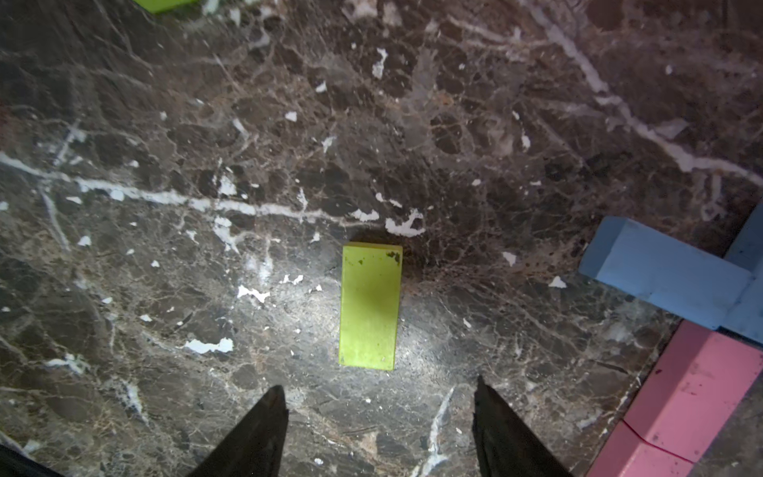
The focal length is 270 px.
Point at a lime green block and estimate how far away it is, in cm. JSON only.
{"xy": [370, 305], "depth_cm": 13.4}
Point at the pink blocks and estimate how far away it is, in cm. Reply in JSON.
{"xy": [694, 383], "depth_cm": 12.9}
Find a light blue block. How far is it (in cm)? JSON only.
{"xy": [661, 277], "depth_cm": 12.2}
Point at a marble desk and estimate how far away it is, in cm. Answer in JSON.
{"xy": [164, 124], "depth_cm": 14.4}
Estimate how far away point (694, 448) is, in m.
0.135
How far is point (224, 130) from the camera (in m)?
0.142
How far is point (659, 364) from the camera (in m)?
0.142
